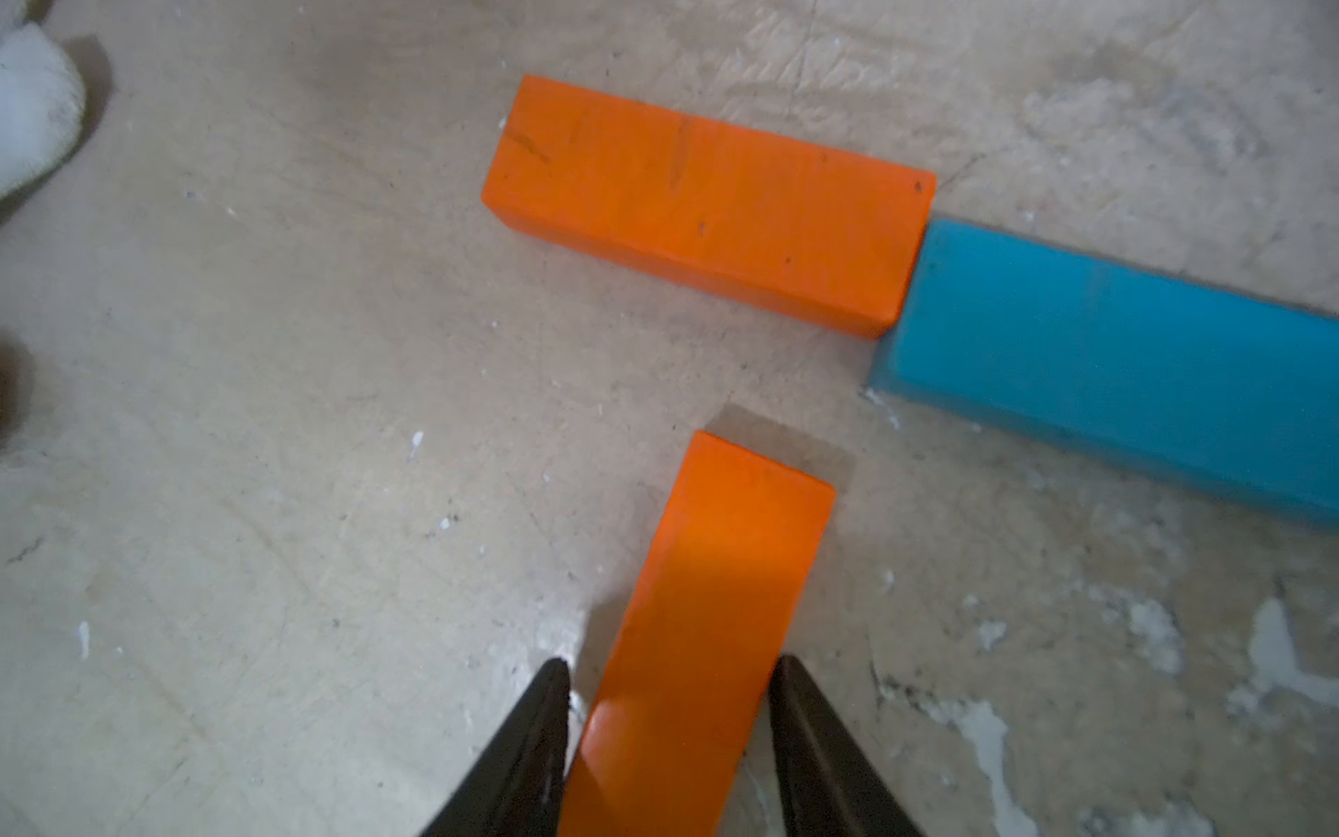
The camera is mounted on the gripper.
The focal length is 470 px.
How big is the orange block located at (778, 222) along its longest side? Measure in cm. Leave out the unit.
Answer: 8.8
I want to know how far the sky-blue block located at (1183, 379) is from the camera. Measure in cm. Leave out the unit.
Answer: 8.0
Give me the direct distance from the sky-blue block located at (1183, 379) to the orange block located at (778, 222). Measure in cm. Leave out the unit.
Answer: 7.3
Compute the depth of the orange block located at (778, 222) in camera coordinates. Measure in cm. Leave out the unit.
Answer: 9.2
